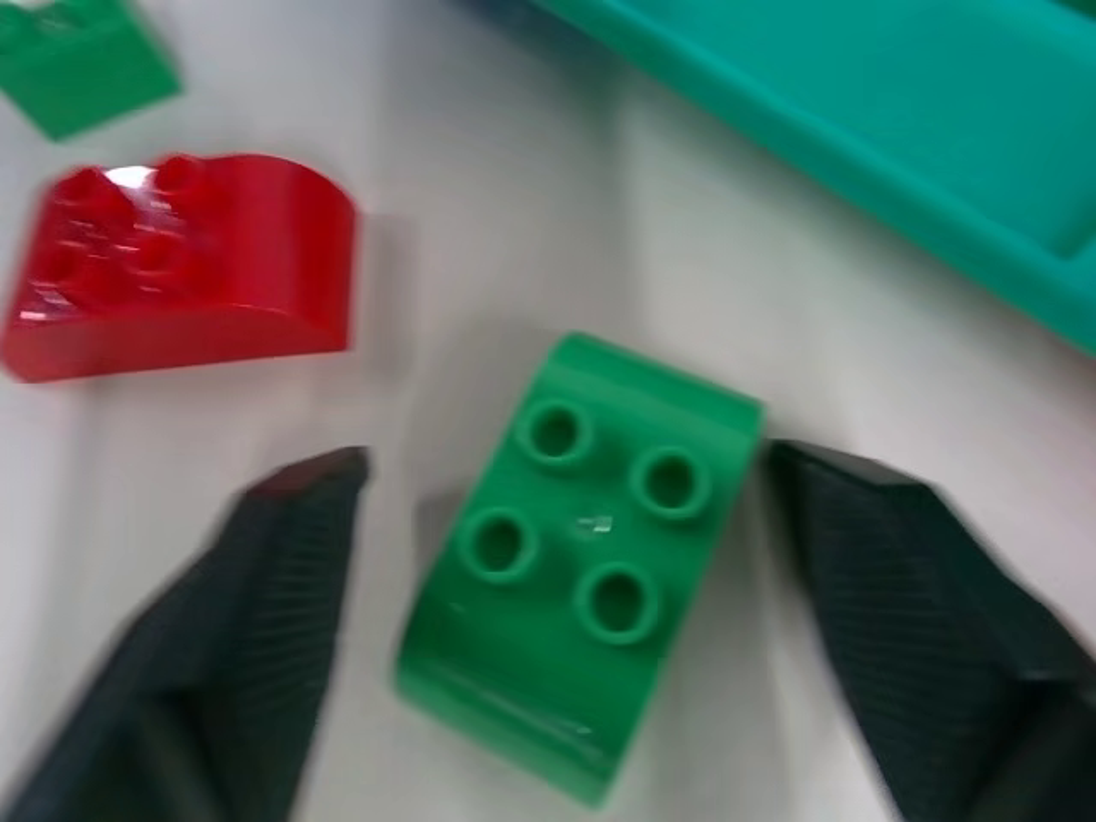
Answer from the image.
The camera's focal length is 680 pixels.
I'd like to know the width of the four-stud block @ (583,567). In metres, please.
0.031 metres

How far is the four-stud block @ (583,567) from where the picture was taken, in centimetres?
8.3 centimetres

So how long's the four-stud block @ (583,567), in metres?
0.054 metres

